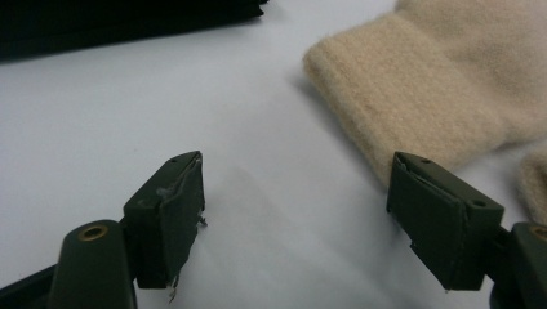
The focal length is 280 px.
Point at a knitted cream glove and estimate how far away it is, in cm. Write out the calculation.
Position in the image: (532, 173)
Edges: (532, 152), (532, 216)
Apparent span = 216 - 152 = 64 px
Physical span ≈ 2.4 cm
Depth = focal length * physical span / apparent span = 280 * 2.4 / 64 = 10.5 cm
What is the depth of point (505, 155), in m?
0.12
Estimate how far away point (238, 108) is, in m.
0.13
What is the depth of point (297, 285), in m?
0.09
